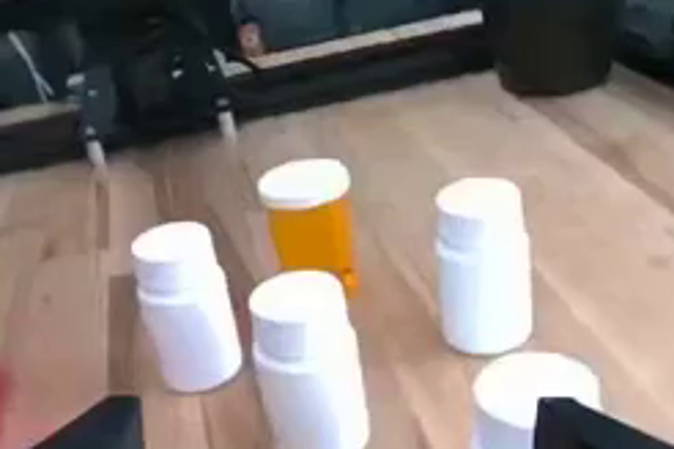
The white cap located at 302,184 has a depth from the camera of 44 centimetres.
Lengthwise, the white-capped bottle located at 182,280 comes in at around 8 centimetres.
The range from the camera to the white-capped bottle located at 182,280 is 39 centimetres.
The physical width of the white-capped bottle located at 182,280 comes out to 4 centimetres.
